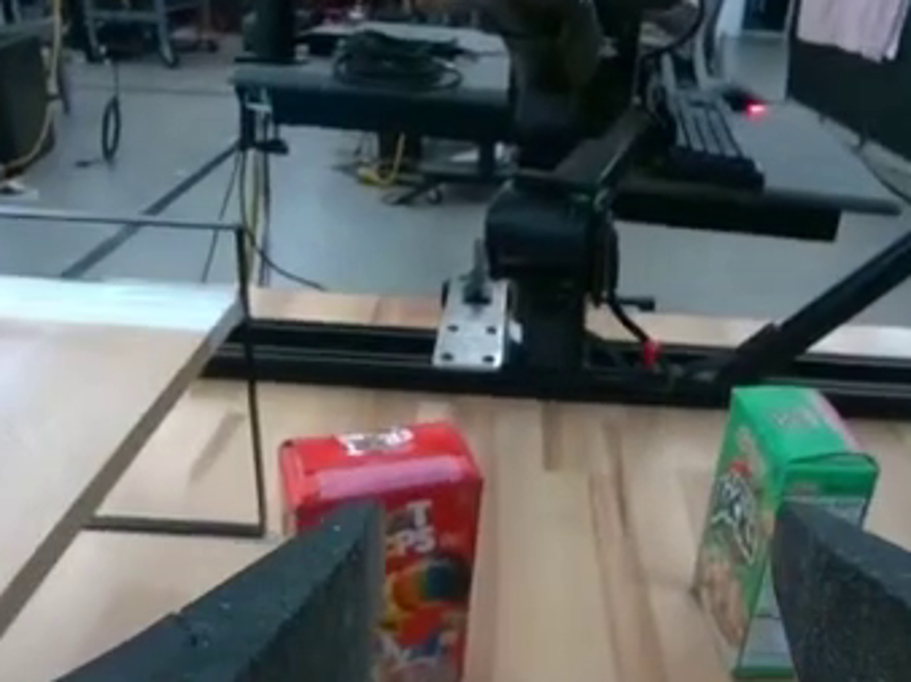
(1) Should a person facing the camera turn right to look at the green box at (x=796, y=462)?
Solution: no
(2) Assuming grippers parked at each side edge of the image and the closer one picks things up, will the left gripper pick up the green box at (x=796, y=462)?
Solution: no
